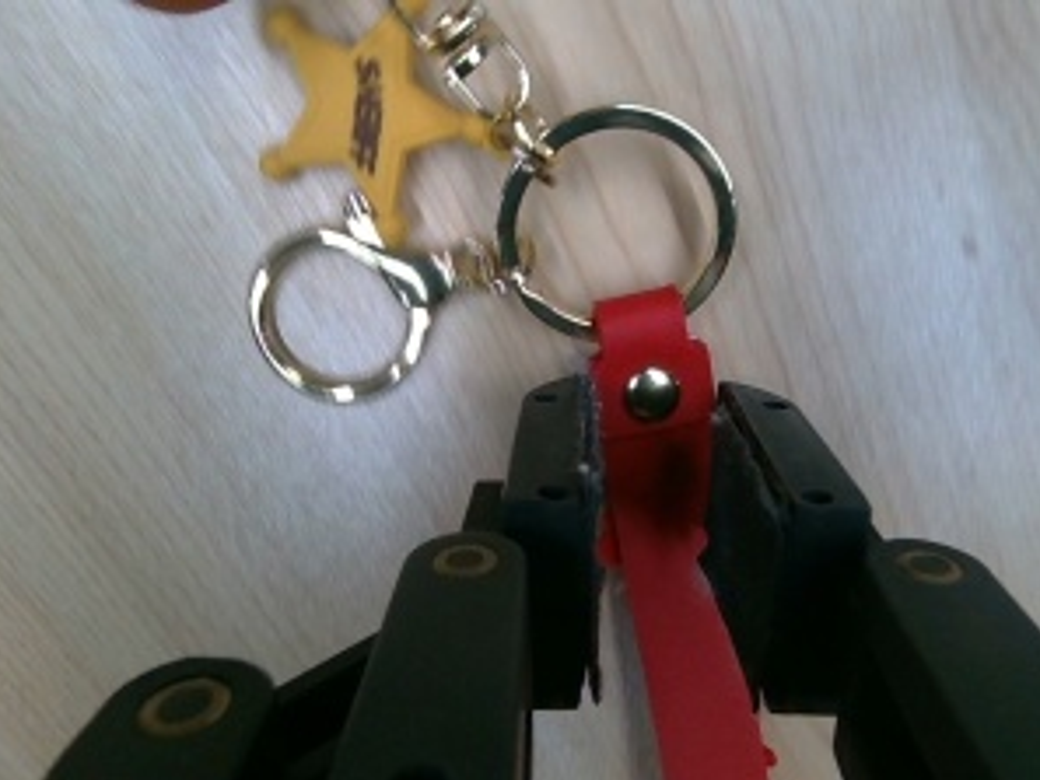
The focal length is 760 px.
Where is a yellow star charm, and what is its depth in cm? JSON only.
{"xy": [372, 117], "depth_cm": 9.8}
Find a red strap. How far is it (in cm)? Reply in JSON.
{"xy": [656, 449], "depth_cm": 9.3}
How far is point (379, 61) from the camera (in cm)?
9.6
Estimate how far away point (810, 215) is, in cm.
10.6
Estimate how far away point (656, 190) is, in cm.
10.4
